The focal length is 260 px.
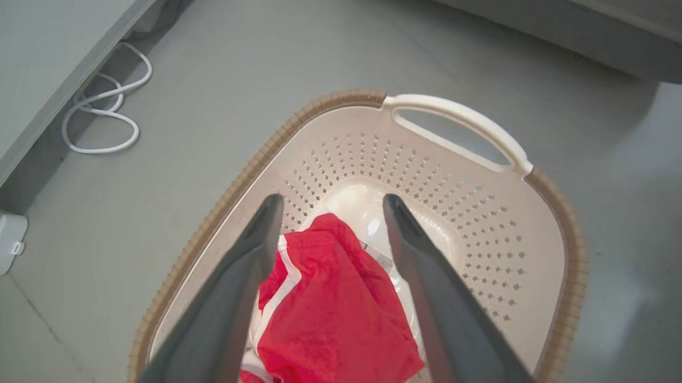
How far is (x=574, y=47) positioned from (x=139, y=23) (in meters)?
0.67

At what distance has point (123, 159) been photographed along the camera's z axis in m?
0.40

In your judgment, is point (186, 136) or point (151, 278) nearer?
point (151, 278)

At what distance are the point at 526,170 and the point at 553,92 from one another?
0.27 m

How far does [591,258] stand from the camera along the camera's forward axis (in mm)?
288

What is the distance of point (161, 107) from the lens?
417 mm

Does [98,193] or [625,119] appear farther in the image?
[98,193]

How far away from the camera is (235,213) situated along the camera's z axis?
20.4 centimetres

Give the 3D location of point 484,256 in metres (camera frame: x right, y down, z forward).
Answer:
(0.140, 0.072, 0.253)

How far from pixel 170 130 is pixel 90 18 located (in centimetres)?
18.4

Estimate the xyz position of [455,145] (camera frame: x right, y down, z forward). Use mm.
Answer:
(92, -30, 208)

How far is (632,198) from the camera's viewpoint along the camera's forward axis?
301mm

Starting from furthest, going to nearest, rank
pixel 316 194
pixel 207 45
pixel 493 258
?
pixel 207 45 > pixel 316 194 > pixel 493 258

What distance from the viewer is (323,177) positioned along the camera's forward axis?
0.938 feet

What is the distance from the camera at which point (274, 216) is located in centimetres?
9.3

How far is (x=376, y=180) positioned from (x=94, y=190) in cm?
43.1

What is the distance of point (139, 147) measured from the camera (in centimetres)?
40.0

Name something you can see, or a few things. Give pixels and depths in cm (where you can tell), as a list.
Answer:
- white cable [100,117]
- clothing [330,297]: 24.8 cm
- paper label [380,259]: 30.8 cm
